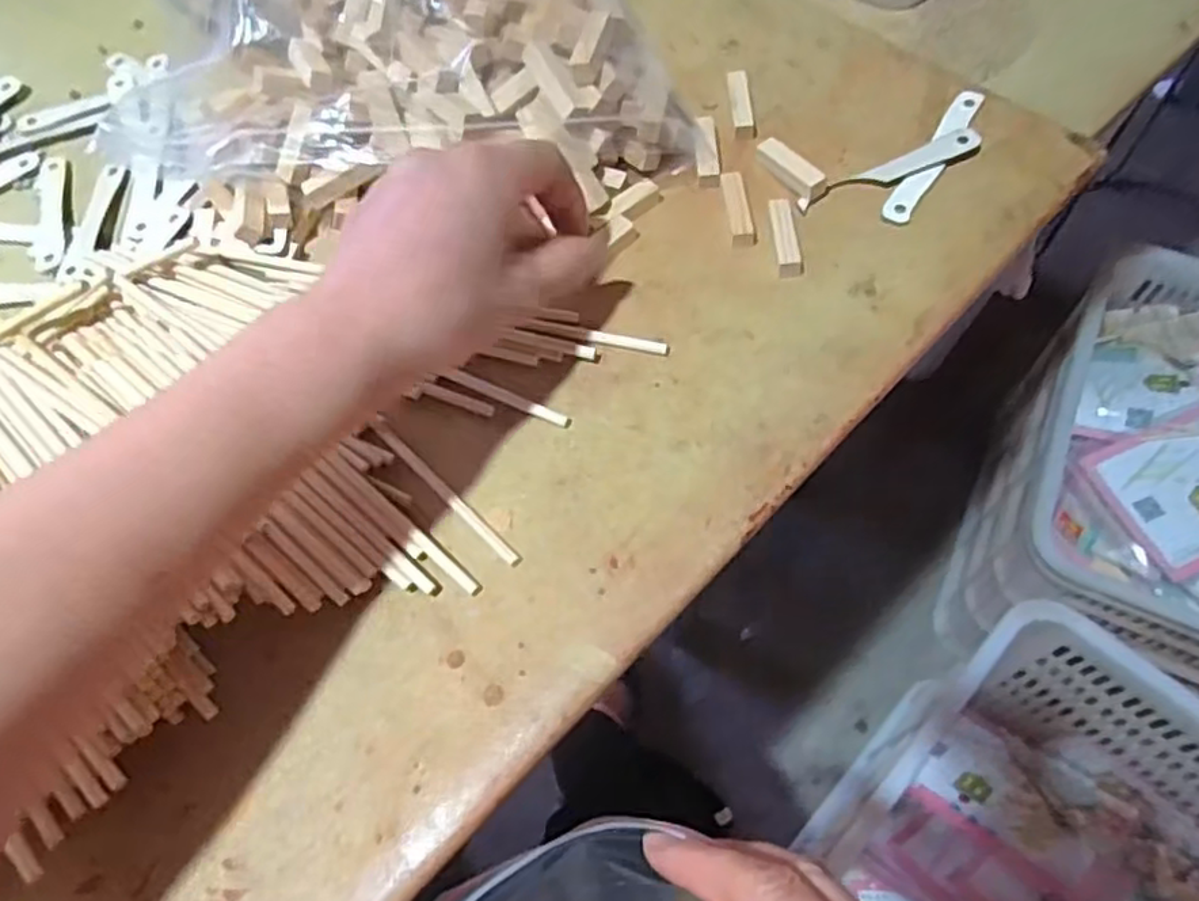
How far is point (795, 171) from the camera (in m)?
0.396
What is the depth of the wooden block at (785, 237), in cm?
37.9
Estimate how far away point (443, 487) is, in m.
0.338
